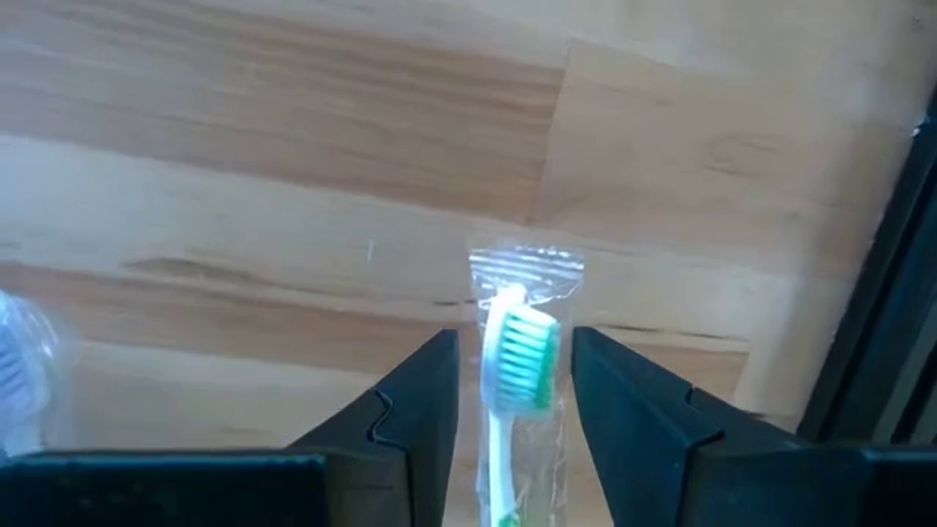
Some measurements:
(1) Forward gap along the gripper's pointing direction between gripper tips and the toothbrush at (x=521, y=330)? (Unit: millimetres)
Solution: approx. 9 mm
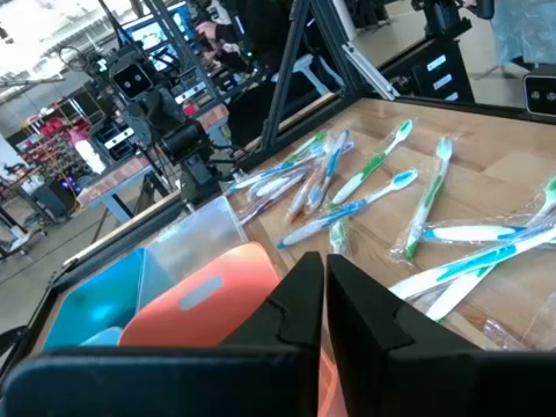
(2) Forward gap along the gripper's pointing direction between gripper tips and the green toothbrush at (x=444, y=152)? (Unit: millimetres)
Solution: approx. 341 mm
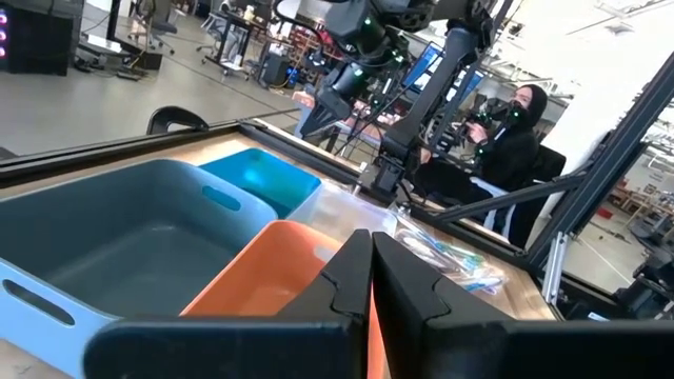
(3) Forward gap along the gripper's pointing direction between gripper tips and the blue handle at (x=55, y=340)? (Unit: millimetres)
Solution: approx. 63 mm
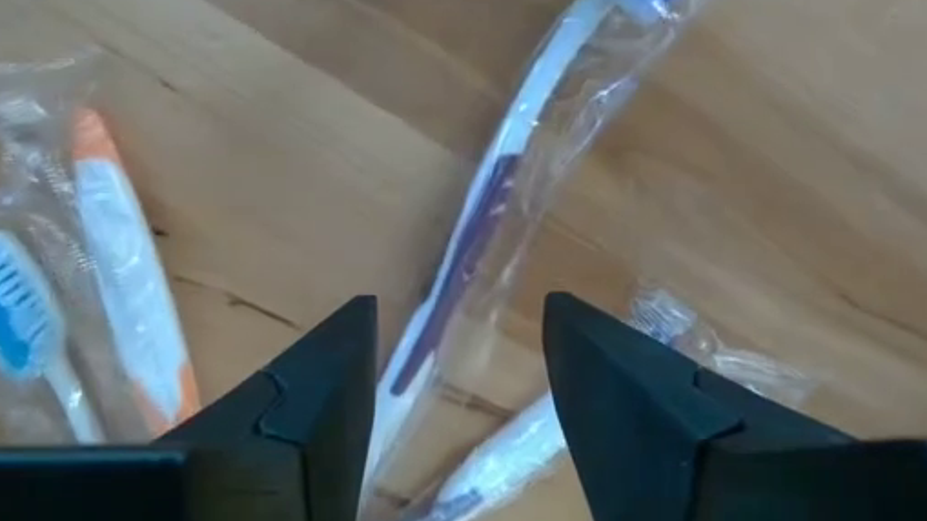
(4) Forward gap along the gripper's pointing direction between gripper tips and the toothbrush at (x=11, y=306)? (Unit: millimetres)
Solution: approx. 22 mm
